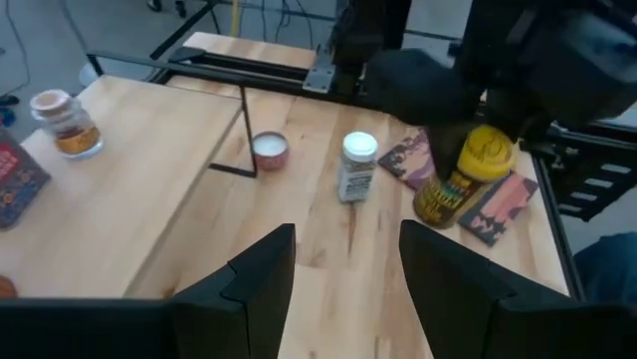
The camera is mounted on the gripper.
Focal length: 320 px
The tan-lidded spice jar at (x=58, y=111) is positioned to the gripper's left.
Measured along the approach axis, the fingertips are short of the white-lidded jar at (x=356, y=166) by 31 centimetres.
Horizontally, the lid at (x=359, y=141) is offset from the gripper to the right.
In this image, the white-lidded jar at (x=356, y=166) sits on the gripper's right.
